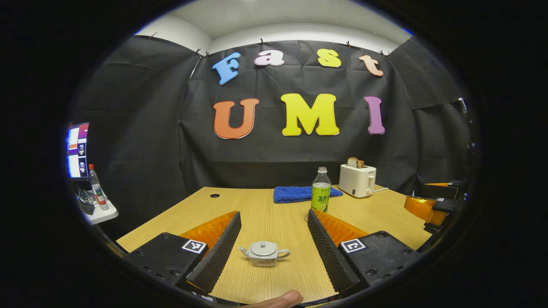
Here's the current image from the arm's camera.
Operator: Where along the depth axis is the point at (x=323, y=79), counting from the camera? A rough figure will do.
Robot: 701 mm
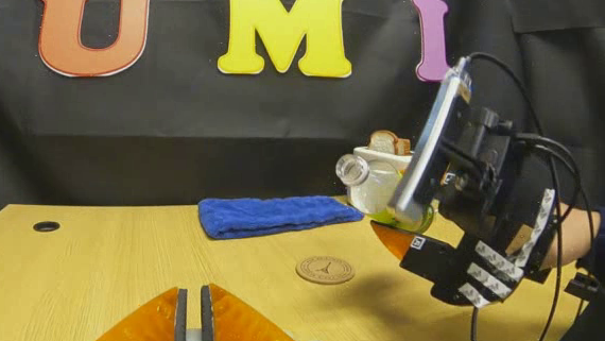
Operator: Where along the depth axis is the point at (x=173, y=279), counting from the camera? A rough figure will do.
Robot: 413 mm
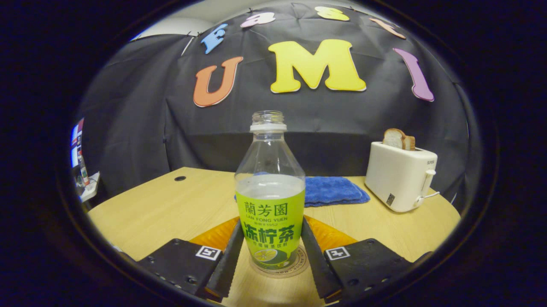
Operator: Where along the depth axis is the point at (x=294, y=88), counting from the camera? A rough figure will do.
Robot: 426 mm
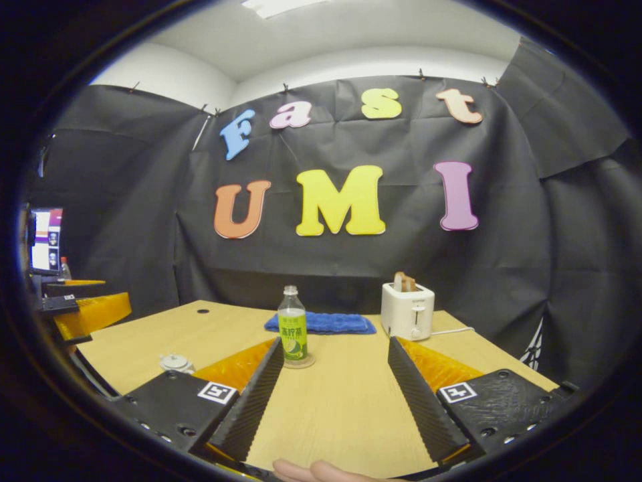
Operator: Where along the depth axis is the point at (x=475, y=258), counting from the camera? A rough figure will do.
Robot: 622 mm
